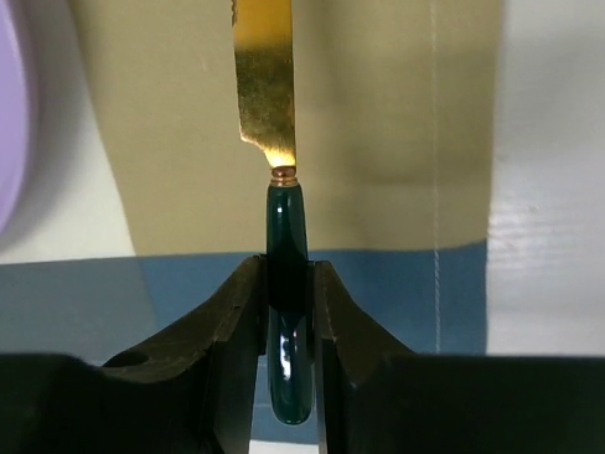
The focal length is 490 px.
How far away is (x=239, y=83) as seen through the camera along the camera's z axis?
12.7 centimetres

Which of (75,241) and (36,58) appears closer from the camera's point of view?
(36,58)

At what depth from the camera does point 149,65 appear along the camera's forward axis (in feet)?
0.560

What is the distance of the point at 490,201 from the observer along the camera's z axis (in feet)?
0.583

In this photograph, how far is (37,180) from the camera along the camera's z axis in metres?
0.196

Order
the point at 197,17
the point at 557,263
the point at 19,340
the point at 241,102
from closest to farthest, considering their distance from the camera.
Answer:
the point at 241,102 < the point at 197,17 < the point at 557,263 < the point at 19,340

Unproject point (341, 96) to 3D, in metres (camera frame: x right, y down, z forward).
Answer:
(0.014, -0.045, 0.167)

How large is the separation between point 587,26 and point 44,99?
0.191 m

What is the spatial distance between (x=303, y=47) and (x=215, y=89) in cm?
3.5

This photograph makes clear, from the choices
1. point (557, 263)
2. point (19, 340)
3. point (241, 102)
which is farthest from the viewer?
point (19, 340)

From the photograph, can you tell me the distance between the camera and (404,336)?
0.207m

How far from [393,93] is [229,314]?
102 millimetres

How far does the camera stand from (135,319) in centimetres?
22.2

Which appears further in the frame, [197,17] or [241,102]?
[197,17]

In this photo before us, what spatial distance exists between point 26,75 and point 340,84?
10.7cm

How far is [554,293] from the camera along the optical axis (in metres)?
0.191

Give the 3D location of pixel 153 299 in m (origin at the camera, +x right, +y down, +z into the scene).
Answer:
(-0.066, 0.032, 0.215)

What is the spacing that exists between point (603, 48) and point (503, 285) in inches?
3.60

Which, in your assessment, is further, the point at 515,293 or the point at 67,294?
the point at 67,294

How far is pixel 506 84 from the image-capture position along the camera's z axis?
0.523 ft

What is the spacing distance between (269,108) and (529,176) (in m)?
0.101

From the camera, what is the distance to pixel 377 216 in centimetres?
18.5

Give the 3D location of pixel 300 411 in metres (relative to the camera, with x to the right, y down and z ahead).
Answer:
(-0.001, 0.056, 0.150)
